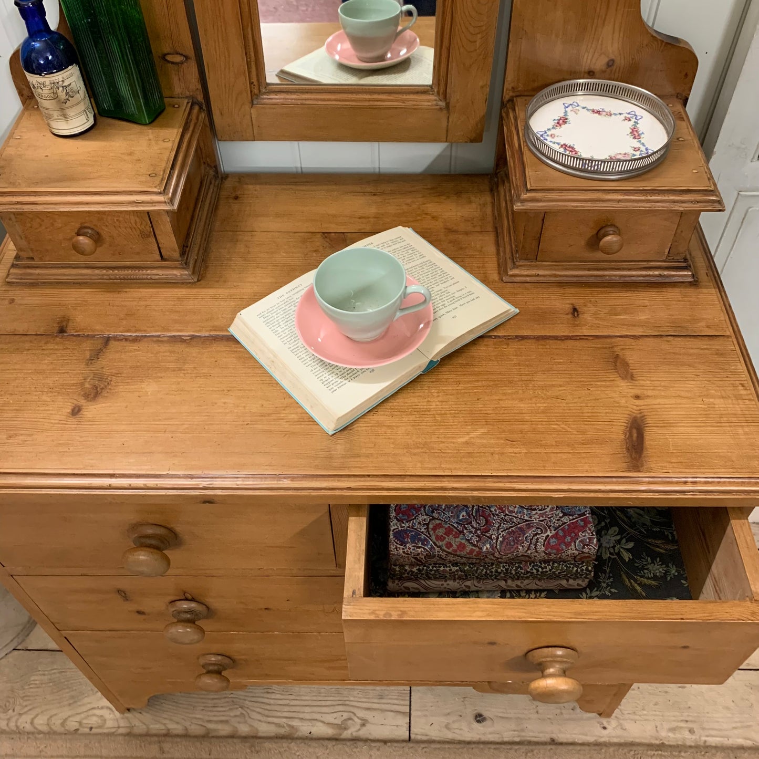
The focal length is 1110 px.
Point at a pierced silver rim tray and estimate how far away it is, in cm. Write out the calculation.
Position in the image: (599, 162)
Endpoints: (524, 127), (673, 132)
Size in the image = √((673 - 524)² + (132 - 127)²) = 149 px
Physical size ≈ 15.7 cm
Depth = focal length · physical size / size in the image = 1110 · 15.7 / 149 = 117.0 cm
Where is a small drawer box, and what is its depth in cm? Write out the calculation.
Position in the image: (600, 212)
Endpoints: (497, 212), (723, 208)
Size in the image = √((723 - 497)² + (212 - 208)²) = 226 px
Physical size ≈ 23.9 cm
Depth = focal length · physical size / size in the image = 1110 · 23.9 / 226 = 117.4 cm
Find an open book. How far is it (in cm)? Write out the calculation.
Position in the image: (380, 382)
Endpoints: (268, 370), (491, 291)
Size in the image = √((491 - 268)² + (370 - 291)²) = 237 px
Physical size ≈ 24.5 cm
Depth = focal length · physical size / size in the image = 1110 · 24.5 / 237 = 114.7 cm
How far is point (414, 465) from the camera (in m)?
1.06
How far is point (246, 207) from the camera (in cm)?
129.6
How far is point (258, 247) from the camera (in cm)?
124.7
